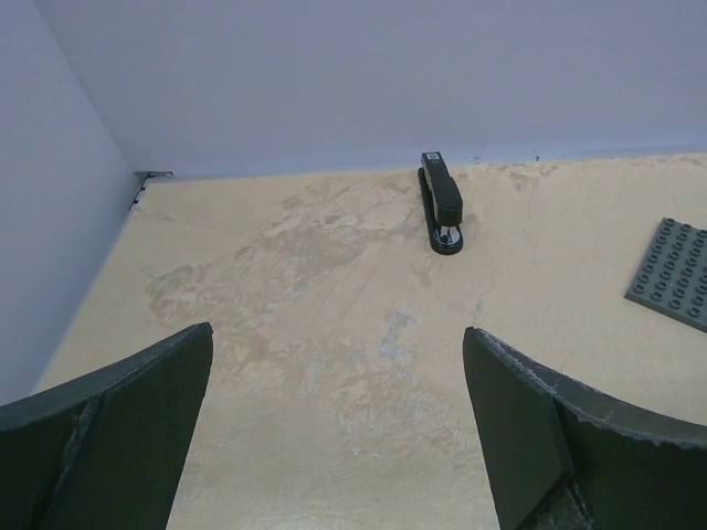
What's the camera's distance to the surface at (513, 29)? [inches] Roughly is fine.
Close to 19 inches.
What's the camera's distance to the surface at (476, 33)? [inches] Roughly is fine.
Close to 20 inches.
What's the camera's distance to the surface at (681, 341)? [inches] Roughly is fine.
Close to 15 inches.
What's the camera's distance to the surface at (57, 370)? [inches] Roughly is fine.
Close to 17 inches.
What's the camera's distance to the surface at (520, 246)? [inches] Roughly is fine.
Close to 19 inches.
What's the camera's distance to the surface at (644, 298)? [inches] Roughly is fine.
Close to 16 inches.
